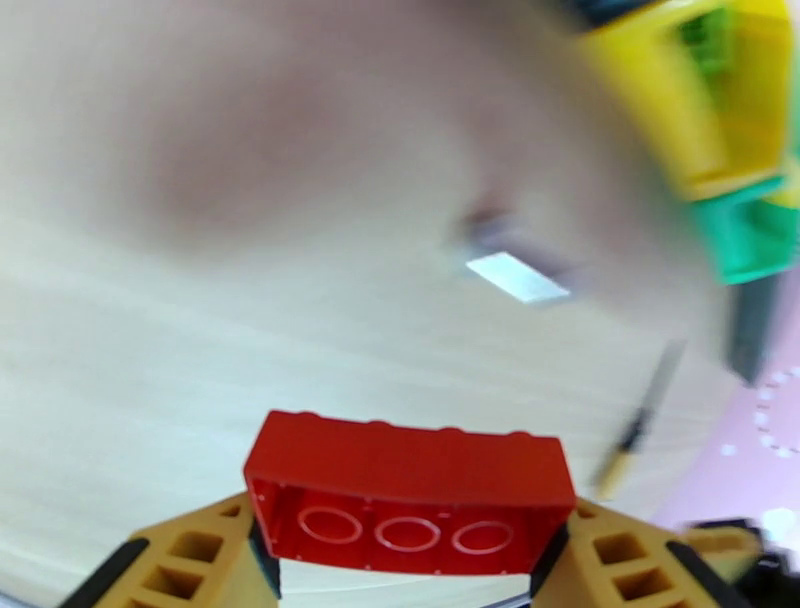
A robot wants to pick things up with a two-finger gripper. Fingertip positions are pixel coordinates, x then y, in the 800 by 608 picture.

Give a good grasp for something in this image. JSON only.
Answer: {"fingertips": [[476, 296], [529, 227]]}

